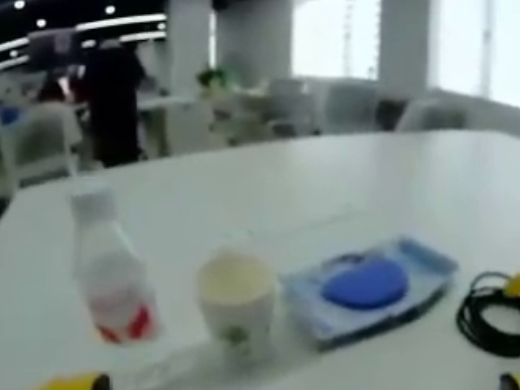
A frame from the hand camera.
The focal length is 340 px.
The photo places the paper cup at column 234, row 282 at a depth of 0.27 metres.
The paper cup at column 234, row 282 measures 0.06 metres across.
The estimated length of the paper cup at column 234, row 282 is 0.10 metres.
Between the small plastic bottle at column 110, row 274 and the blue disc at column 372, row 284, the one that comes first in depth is the small plastic bottle.
